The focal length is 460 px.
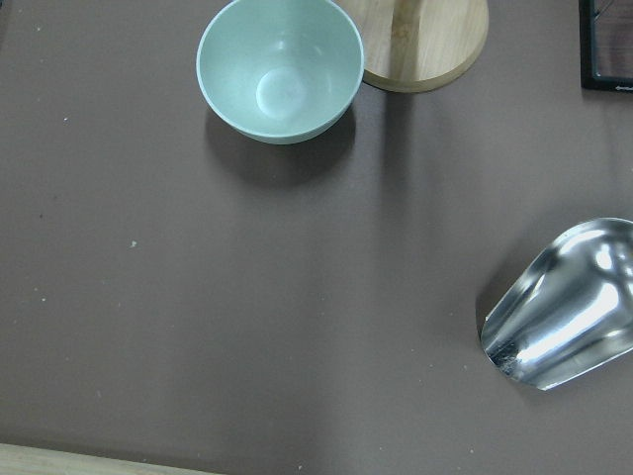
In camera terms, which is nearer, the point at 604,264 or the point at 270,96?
the point at 604,264

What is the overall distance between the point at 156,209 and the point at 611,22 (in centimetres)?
44.7

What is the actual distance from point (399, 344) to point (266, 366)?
0.358 feet

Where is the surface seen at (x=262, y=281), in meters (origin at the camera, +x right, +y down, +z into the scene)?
(-0.047, 0.038, 0.386)

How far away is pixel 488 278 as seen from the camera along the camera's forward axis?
380 millimetres

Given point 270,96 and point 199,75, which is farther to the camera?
point 270,96

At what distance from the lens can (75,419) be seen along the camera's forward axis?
36.9 centimetres

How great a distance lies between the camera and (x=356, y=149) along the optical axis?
0.407 meters

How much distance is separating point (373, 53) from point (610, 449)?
380 mm

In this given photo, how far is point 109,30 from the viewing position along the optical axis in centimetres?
44.0

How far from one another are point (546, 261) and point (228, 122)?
0.881 feet

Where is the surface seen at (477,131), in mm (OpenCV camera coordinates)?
(142, -93, 407)

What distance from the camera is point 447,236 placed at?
15.29 inches

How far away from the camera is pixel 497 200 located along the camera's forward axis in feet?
1.290

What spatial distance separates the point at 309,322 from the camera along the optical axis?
1.241ft

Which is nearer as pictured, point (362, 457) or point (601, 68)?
point (362, 457)

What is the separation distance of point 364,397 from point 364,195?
0.167 metres

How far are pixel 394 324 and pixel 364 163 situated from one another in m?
0.141

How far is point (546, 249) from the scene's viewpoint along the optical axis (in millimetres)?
353

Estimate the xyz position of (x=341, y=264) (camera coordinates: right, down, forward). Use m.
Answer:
(0.020, 0.024, 0.387)

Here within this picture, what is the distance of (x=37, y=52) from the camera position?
1.434 ft
